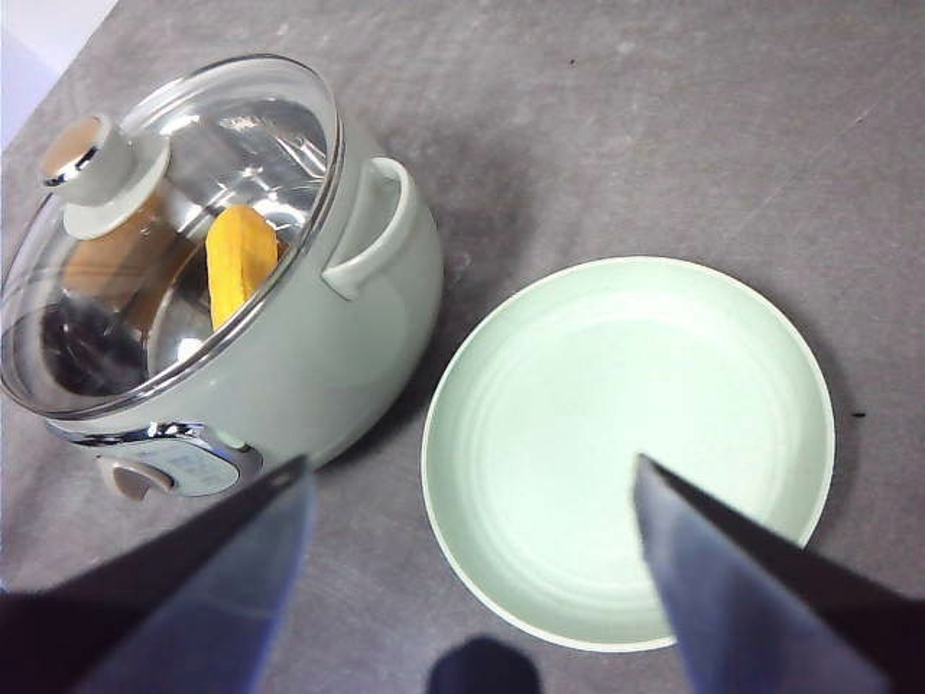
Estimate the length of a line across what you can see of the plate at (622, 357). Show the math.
True size ≈ 19.7 cm
Opposite edges: (455, 572), (788, 322)
Size in the image = √((788 − 455)² + (572 − 322)²) = 416 px
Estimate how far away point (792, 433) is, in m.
0.299
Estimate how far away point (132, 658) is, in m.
0.072
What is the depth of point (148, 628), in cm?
7.5
